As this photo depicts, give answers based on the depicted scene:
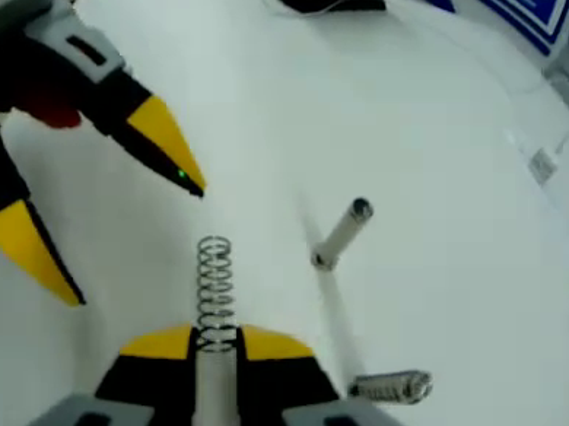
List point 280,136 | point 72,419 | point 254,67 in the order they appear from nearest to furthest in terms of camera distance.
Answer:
point 72,419 → point 280,136 → point 254,67

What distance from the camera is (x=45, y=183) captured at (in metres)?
0.17

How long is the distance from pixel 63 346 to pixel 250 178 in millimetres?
160

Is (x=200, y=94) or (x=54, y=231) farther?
(x=200, y=94)

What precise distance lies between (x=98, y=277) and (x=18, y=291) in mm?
57

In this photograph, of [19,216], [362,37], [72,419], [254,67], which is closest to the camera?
[72,419]

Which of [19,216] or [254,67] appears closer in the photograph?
[19,216]

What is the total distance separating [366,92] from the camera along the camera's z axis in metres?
0.29

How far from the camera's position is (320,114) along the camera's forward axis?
0.851ft

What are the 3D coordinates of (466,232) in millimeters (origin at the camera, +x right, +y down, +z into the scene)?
(152, 20, 223)

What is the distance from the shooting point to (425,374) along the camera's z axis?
10.5 centimetres

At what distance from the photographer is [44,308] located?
0.431 ft

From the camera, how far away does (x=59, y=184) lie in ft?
0.57

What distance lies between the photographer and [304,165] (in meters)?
0.22

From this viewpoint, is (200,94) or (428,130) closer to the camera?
(200,94)

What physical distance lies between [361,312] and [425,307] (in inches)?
1.94

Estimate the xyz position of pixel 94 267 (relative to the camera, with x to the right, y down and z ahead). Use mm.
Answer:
(-109, 35, 153)

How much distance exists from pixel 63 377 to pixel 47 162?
159 mm

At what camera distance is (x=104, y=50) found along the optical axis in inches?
4.24

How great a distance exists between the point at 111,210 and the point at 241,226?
8.4 centimetres

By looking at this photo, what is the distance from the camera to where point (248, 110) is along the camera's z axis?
0.24 meters

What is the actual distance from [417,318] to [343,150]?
138mm

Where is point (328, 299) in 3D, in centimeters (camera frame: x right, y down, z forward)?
(2.7, 5.1, 17.5)
